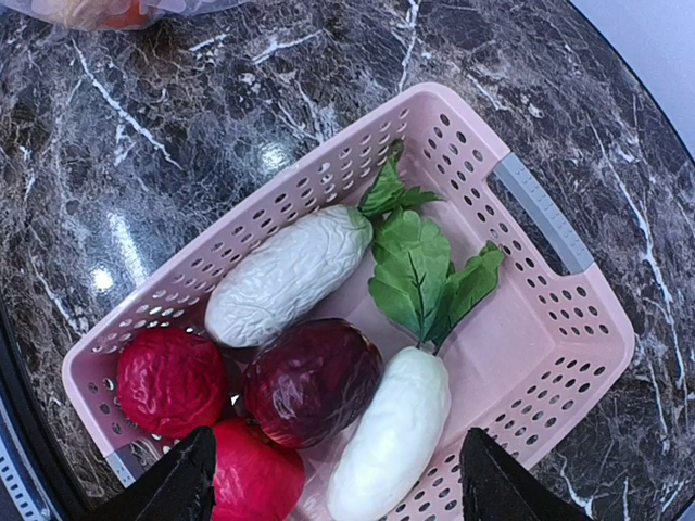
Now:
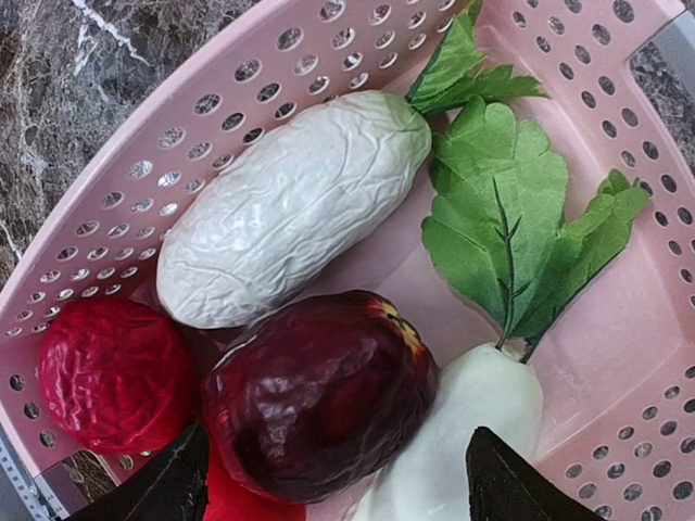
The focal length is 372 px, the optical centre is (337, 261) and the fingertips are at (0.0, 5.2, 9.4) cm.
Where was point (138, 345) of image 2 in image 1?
[199, 354]
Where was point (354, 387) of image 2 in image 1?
[339, 360]
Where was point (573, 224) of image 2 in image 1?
[457, 274]
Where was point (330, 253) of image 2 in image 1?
[319, 296]
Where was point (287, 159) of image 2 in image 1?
[296, 245]
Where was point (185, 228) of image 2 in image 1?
[233, 282]
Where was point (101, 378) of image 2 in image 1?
[178, 373]
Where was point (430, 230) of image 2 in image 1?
[373, 285]
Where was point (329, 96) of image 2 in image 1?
[314, 207]
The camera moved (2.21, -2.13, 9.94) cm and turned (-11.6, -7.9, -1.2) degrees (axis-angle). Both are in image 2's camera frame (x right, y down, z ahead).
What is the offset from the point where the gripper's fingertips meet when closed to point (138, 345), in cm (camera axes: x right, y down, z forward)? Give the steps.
Match in image 1: (199, 354)
Lens distortion: large, but it has little effect on this depth
Without the rotation = (199, 354) rotated by (11.6, 7.9, 1.2) degrees = (257, 272)
Disparity in x = 257 - 138 = 119 px
Pixels from centre = 257 - 337 = -80 px
Depth = (focal length * move right - pixels from centre * move ahead) / disparity = (372 * 2.21 - (-80) * 9.94) / 119 = (822.12 - (-795.2)) / 119 = 1617.32 / 119 = 13.6 cm
Right of the camera: about -8.2 cm
Down from the camera: about 3.5 cm
From the fingertips = (right, down, depth) - fingertips = (-8.2, 3.5, 13.6) - (0.0, 5.2, 9.4) = (-8.2, -1.7, 4.2) cm
Between the fingers? no
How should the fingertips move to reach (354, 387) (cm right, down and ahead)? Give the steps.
Match in image 1: (339, 360)
Lens distortion: small
Without the rotation = (339, 360) rotated by (11.6, 7.9, 1.2) degrees = (389, 283)
Disparity in y = 283 - 387 = -104 px
Pixels from centre = 283 - 261 = 22 px
Depth = (focal length * move down - pixels from centre * move ahead) / disparity = (372 * (-2.13) - 22 * 9.94) / (-104) = (-792.36 - 218.68) / (-104) = -1011.04 / (-104) = 9.7 cm
Right of the camera = (x - centre x) * depth / focal length = (354 - 337) * 9.7 / 372 = 0.4 cm
Down from the camera = (y - centre y) * depth / focal length = (387 - 261) * 9.7 / 372 = 3.3 cm
From the fingertips = (right, down, depth) - fingertips = (0.4, 3.3, 9.7) - (0.0, 5.2, 9.4) = (0.4, -1.9, 0.3) cm
Between the fingers? maybe
